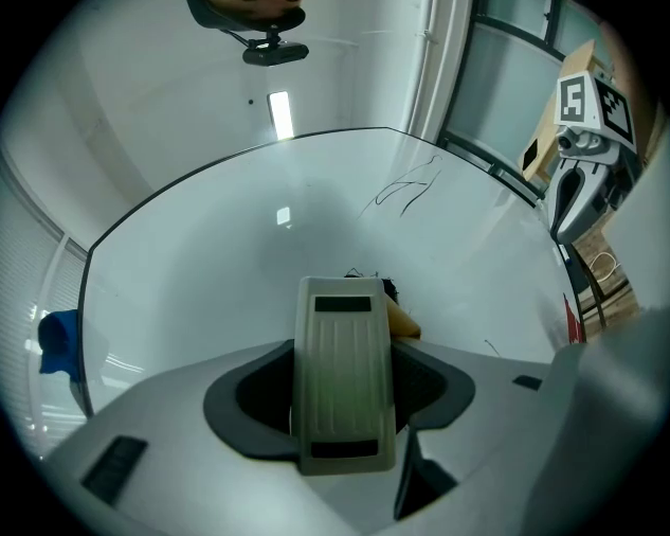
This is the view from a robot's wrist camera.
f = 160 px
The eraser at (344, 376) is at a depth of 3 inches.
Along the camera's viewing axis, point (322, 412) is 2 inches out.
From point (413, 356) to point (375, 314) it is 1 inch.
Point (297, 343) is at a depth of 3 inches.
The scene depth at point (373, 339) is 3 inches.
Seen from the camera, point (365, 339) lies at a depth of 3 inches.
Point (375, 314) sits 3 inches from the camera.
